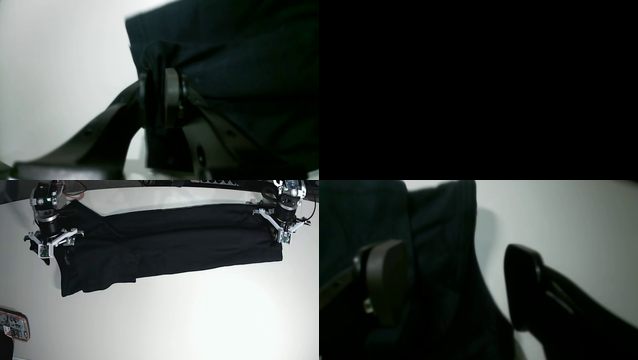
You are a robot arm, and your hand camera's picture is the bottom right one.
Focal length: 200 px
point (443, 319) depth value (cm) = 18.0
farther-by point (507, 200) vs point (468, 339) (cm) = 8.5
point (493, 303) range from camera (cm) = 20.8
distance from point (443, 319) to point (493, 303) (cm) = 5.5
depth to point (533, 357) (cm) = 21.0
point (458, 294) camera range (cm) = 18.8
